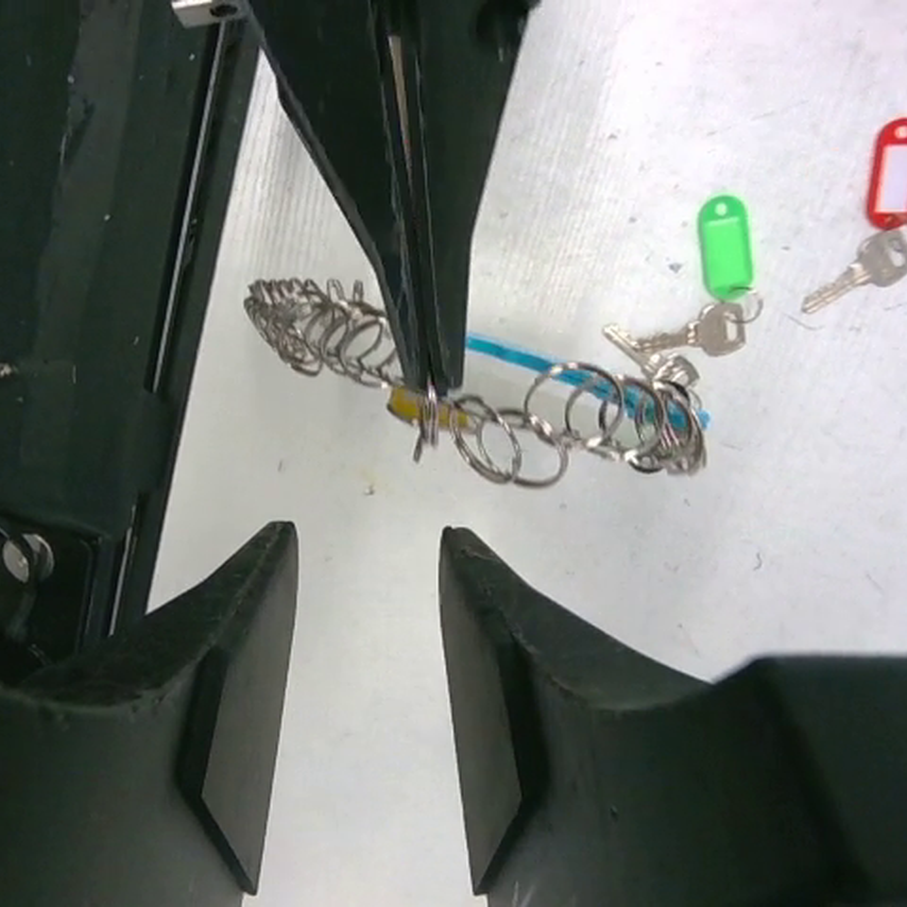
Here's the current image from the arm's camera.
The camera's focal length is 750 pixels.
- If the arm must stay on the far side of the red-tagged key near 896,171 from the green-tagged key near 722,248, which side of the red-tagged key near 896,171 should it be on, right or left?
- right
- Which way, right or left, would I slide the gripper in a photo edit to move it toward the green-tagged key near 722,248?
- right
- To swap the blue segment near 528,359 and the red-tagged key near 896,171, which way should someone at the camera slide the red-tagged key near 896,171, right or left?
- left
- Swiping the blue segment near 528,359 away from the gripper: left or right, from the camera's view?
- right
